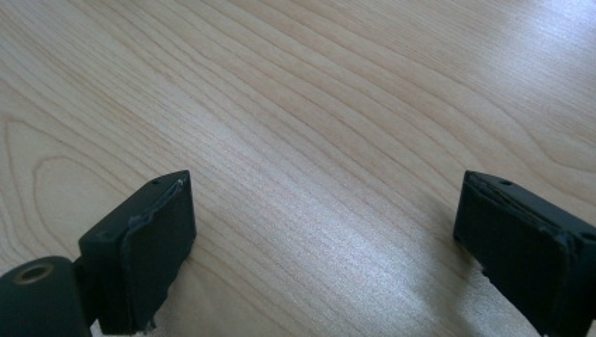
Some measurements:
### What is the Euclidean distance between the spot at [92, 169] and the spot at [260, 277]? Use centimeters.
7.5

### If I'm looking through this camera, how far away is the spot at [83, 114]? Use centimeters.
12.4

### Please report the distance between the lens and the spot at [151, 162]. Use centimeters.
11.4

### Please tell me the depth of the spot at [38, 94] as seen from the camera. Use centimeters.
13.0

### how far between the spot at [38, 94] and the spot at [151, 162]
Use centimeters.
6.5

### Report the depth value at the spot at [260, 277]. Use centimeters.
9.4

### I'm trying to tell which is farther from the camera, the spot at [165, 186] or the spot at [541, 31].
spot at [541, 31]

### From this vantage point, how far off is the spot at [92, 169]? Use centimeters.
11.2

